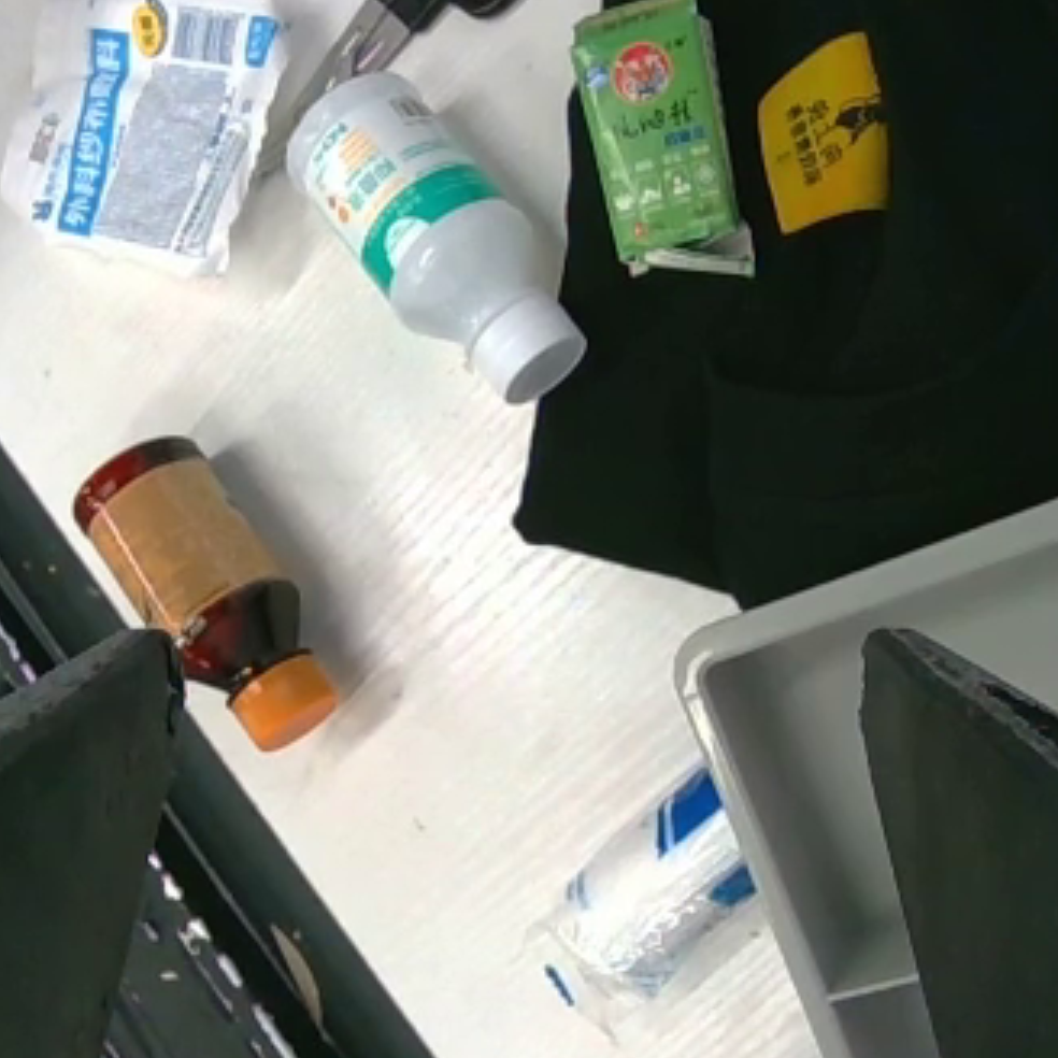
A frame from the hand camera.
<question>What's the actual width across the green sachet located at <662, 127>?</question>
<answer>about 3.4 centimeters</answer>
<question>Tell me how long the green sachet located at <662, 127> is, end to end.</question>
<answer>about 6.9 centimeters</answer>
